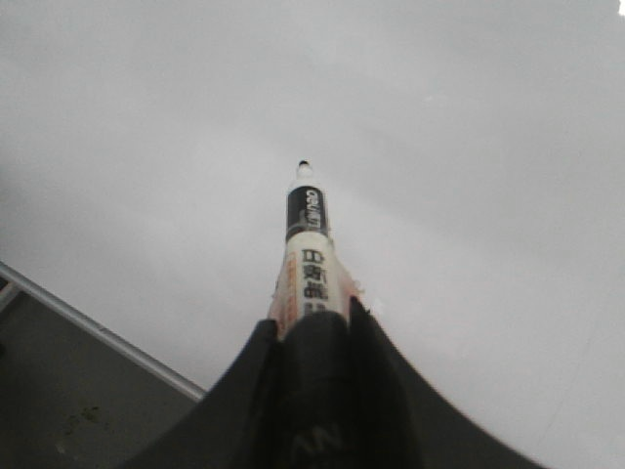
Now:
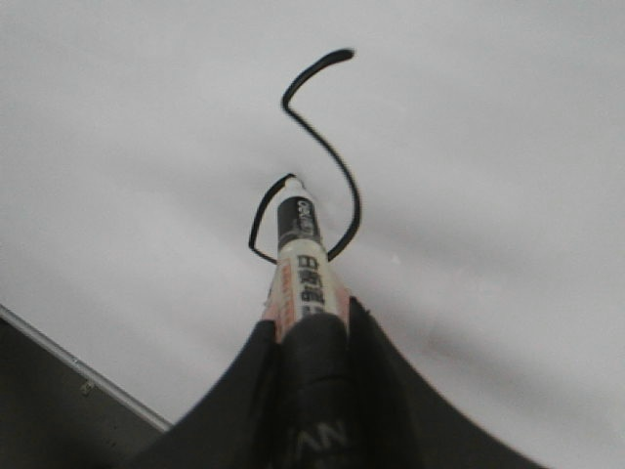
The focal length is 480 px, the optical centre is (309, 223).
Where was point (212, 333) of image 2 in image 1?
[245, 275]
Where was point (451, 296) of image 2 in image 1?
[428, 202]
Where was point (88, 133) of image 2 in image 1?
[165, 113]
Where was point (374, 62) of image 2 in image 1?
[376, 38]
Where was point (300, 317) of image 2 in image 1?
moved
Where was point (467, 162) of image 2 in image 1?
[434, 99]
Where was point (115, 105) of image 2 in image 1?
[191, 88]
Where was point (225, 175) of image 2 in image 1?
[268, 133]
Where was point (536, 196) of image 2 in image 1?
[477, 116]
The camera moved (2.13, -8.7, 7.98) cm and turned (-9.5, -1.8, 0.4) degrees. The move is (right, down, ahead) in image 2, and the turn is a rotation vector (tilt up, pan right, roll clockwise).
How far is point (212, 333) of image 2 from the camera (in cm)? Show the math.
In image 1: (245, 275)
Lens distortion: small
Without the rotation = (245, 275) rotated by (9.5, 1.8, -0.4) degrees = (261, 196)
Shift in y = 196 - 333 = -137 px
Pixels from centre = 196 - 223 = -27 px
Depth = (focal length * move down - pixels from centre * move ahead) / shift = (480 * (-8.7) - (-27) * 7.98) / (-137) = (-4176 - (-215.46)) / (-137) = -3960.54 / (-137) = 28.9 cm
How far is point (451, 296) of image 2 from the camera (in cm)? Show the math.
In image 1: (428, 202)
Lens distortion: small
Without the rotation = (428, 202) rotated by (9.5, 1.8, -0.4) degrees = (446, 119)
Shift in y = 119 - 296 = -177 px
Pixels from centre = 119 - 223 = -104 px
Depth = (focal length * move down - pixels from centre * move ahead) / shift = (480 * (-8.7) - (-104) * 7.98) / (-177) = (-4176 - (-829.92)) / (-177) = -3346.08 / (-177) = 18.9 cm
